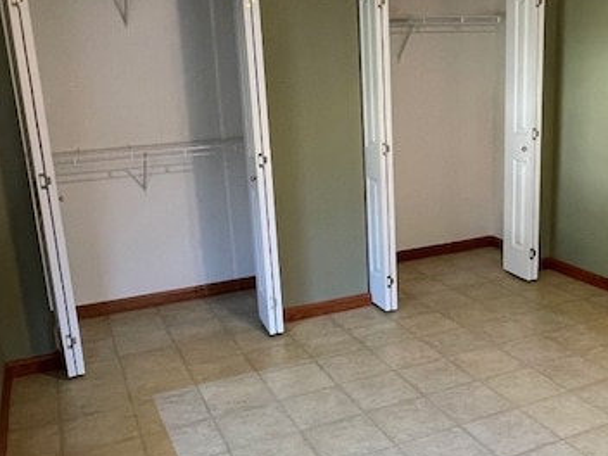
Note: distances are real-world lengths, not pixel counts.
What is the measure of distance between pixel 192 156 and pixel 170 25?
810 mm

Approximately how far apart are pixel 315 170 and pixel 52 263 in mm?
1475

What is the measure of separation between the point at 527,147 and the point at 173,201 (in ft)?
7.65

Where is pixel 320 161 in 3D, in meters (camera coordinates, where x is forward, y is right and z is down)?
(3.91, 0.10, -0.39)

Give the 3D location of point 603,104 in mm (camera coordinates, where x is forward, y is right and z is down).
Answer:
(3953, 1877, -775)

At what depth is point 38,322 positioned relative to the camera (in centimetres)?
363

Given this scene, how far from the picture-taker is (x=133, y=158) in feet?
14.0

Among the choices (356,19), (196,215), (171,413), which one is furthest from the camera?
(196,215)

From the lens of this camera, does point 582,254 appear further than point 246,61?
Yes

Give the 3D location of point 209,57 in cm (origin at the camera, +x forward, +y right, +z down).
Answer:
(427, -58, -107)

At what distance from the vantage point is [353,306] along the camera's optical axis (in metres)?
4.16

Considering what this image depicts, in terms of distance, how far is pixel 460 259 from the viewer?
5.01m

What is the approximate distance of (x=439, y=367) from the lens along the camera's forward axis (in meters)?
3.30

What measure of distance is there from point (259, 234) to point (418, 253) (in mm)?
1827

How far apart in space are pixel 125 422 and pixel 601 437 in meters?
2.04

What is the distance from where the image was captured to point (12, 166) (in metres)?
3.45

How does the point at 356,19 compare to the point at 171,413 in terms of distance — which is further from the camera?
the point at 356,19

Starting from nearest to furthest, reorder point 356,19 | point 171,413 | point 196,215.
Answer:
point 171,413 → point 356,19 → point 196,215

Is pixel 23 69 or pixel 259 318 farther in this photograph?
pixel 259 318

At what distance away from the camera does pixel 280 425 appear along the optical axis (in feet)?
9.51

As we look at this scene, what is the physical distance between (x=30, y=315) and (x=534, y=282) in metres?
3.07

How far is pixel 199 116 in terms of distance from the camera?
4342 mm

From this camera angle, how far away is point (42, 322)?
3631 millimetres
